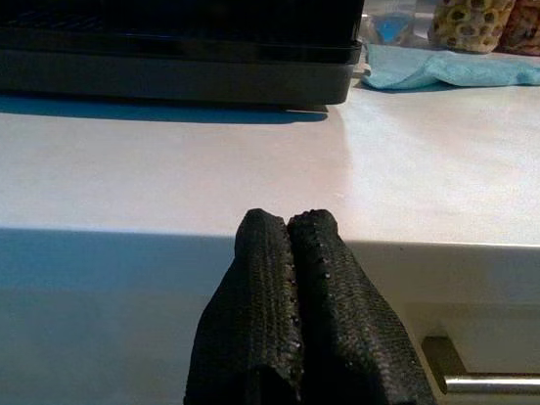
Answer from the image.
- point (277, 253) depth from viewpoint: 0.08 m.
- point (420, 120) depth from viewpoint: 0.29 m.
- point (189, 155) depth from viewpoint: 0.21 m.
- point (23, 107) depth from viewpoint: 0.25 m.
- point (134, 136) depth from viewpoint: 0.22 m.
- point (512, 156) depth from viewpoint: 0.25 m.
